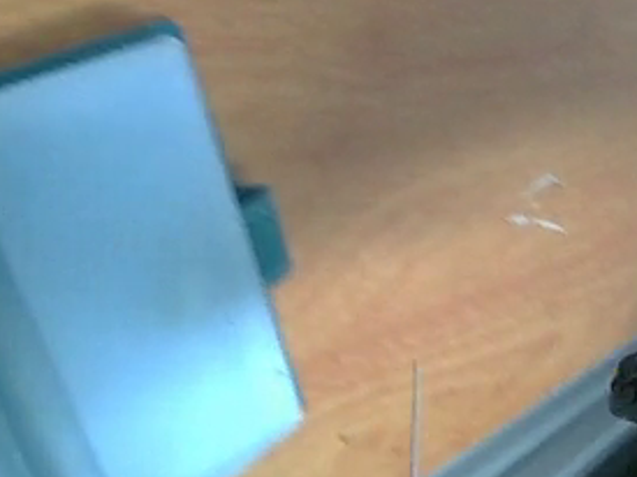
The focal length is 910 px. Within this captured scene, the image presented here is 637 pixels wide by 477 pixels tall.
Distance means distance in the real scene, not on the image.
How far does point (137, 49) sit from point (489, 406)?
19.4 centimetres

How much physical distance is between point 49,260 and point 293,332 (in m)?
0.085

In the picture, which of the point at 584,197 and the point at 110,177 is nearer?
the point at 110,177

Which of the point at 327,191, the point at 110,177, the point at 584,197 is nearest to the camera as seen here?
the point at 110,177

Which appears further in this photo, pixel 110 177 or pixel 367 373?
pixel 367 373

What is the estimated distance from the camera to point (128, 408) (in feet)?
0.615

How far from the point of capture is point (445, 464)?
1.004 feet

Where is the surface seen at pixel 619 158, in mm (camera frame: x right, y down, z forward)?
(139, -37, 411)

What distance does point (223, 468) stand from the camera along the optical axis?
0.673ft

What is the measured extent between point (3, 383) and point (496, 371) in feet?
0.660

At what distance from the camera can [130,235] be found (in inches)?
7.38

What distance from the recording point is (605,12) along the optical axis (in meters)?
0.397

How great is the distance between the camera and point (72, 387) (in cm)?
17.9

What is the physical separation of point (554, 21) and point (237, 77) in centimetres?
17.8

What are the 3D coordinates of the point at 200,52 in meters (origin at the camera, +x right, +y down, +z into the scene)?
(-0.027, -0.043, 0.222)

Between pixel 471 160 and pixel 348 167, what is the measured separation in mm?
67

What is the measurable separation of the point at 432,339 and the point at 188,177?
0.415ft

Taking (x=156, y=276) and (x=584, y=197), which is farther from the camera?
(x=584, y=197)

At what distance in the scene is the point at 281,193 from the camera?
0.243 m

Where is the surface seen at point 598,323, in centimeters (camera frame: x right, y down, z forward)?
(12.6, 3.8, 39.7)

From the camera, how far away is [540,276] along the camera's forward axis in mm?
354

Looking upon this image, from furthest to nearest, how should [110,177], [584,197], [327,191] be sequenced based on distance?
1. [584,197]
2. [327,191]
3. [110,177]

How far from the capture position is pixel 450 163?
0.303 m
